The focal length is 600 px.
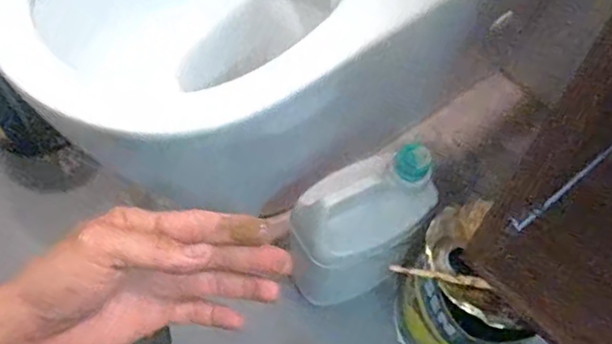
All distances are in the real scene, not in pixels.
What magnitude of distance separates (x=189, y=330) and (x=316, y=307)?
0.572 ft

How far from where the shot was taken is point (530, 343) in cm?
87.8

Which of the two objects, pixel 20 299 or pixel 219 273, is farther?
pixel 219 273

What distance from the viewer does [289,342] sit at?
82.7cm

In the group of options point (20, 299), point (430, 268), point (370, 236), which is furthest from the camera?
point (370, 236)

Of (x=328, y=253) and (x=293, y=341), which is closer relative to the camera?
(x=328, y=253)

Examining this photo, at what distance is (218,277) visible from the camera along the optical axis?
369 millimetres

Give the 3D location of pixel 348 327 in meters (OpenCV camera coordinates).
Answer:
(0.058, 0.213, 0.832)

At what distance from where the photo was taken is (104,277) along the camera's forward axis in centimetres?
31.9

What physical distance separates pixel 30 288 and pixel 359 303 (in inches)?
22.79

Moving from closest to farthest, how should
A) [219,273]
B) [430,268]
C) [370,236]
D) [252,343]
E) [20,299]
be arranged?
[20,299] < [219,273] < [430,268] < [370,236] < [252,343]

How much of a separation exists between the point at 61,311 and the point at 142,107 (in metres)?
0.47

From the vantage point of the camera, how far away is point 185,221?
1.167 ft

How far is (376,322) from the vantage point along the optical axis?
83.0 centimetres

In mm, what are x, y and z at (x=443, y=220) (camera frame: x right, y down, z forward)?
(155, 55, 686)

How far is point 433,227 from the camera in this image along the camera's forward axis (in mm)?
679

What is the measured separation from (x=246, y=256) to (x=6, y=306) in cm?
13.3

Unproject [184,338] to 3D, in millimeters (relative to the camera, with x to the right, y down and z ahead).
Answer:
(-159, 219, 793)

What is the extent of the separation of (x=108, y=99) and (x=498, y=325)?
51.0cm

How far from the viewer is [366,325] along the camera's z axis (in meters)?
0.83

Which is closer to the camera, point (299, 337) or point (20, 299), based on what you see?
point (20, 299)

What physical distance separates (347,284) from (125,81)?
401mm

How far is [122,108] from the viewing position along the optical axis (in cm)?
74.7
